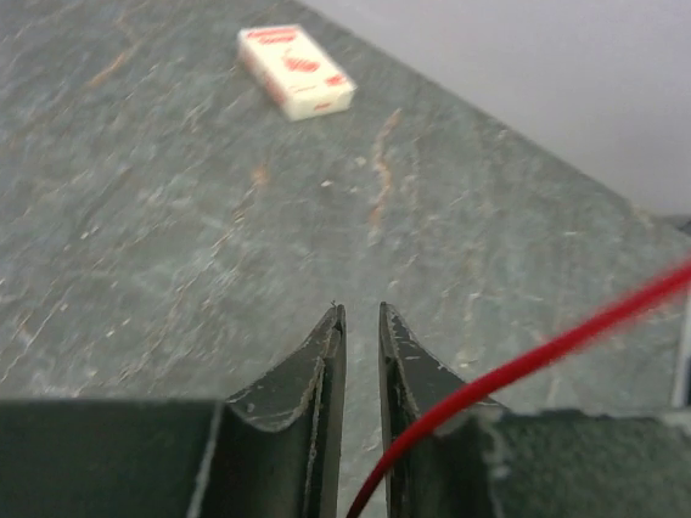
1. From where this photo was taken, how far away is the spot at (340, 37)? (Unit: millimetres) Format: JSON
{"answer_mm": 553}
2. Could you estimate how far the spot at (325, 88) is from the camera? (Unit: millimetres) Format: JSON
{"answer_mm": 440}
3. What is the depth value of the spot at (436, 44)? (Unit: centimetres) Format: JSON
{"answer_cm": 55.7}
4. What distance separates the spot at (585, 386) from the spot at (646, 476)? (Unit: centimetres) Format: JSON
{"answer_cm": 36.1}
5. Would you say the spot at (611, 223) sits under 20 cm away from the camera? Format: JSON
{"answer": false}
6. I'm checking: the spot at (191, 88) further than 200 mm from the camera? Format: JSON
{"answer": true}
